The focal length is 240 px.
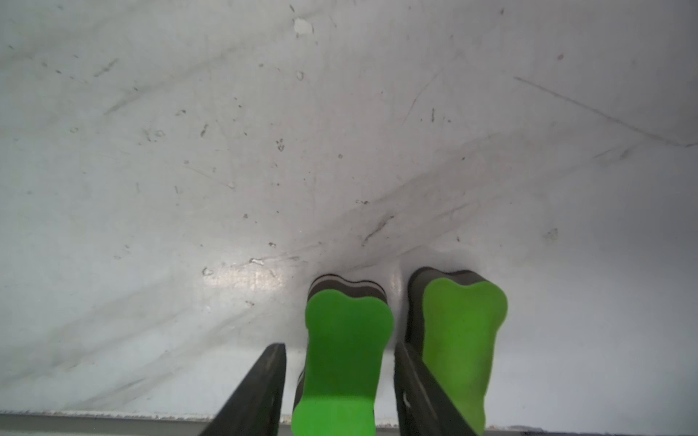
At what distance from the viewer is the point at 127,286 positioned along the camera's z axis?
12.4 centimetres

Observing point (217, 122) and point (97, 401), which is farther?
point (97, 401)

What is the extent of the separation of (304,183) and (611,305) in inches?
6.45

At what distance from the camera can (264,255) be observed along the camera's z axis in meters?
0.121

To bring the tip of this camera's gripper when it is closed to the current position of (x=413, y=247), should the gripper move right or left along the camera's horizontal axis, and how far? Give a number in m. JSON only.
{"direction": "right", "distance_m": 0.035}

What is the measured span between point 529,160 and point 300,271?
119 millimetres

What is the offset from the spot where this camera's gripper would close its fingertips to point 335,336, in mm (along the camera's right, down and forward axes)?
(-2, -7, 3)

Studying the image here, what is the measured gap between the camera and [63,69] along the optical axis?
11.0cm

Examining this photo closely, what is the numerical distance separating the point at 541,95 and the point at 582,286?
0.294ft

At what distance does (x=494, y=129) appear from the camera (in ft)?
0.366

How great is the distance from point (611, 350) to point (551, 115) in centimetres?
11.7

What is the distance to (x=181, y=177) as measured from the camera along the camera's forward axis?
11.6 centimetres

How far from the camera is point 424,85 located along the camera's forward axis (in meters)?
0.109

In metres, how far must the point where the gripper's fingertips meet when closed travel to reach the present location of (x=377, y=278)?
0.039

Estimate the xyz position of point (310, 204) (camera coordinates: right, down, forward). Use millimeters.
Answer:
(-14, -6, 117)

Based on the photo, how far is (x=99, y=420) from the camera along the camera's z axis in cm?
13.5

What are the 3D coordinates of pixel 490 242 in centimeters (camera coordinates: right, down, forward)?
(7.4, 1.1, 11.9)

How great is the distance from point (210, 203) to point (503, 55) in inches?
5.80

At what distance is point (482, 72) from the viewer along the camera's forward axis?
0.355ft

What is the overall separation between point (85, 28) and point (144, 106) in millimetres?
38

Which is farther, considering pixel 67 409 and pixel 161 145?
pixel 67 409

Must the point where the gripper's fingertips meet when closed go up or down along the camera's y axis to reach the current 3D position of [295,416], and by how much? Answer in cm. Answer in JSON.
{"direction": "down", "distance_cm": 2.5}

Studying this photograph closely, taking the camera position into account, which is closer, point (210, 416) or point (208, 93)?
point (208, 93)

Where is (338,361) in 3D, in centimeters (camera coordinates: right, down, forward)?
(0.0, 5.3, 9.8)

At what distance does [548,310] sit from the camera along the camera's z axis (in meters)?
0.123
